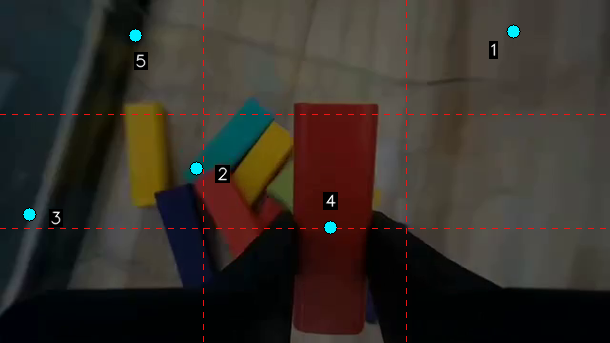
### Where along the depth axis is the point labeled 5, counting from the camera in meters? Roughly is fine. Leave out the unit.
0.24

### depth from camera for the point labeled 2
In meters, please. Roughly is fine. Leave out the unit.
0.22

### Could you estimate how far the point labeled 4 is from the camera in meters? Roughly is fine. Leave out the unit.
0.09

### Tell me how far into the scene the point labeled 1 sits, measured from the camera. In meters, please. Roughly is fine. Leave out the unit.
0.27

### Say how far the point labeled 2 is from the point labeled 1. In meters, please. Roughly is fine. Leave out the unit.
0.29

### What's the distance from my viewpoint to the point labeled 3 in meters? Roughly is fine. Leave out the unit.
0.21

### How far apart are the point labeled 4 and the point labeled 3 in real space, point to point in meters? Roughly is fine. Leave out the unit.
0.24

